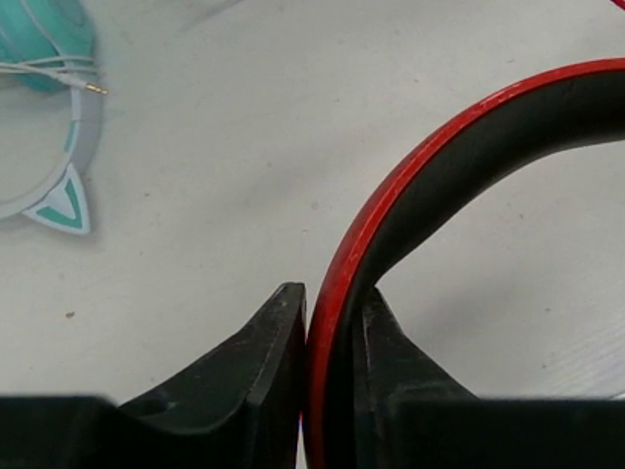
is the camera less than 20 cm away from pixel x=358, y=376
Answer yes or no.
Yes.

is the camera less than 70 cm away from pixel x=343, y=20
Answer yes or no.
Yes.

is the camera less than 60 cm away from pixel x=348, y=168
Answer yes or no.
Yes.

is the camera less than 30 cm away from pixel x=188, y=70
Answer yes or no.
No.

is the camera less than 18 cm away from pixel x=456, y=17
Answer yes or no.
No.

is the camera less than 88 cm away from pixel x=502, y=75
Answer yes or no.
Yes.

